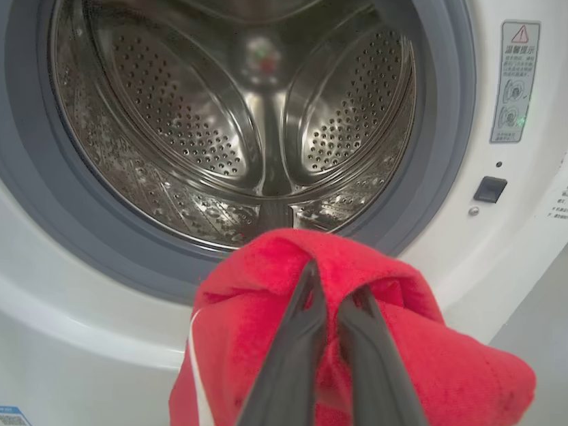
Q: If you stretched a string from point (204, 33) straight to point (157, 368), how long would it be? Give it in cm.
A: 48.8
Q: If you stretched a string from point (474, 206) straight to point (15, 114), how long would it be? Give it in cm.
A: 33.4
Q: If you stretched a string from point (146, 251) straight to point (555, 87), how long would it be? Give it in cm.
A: 35.0
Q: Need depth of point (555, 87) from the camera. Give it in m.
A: 0.208
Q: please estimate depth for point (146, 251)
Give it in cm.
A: 31.4
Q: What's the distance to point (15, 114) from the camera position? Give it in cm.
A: 22.3
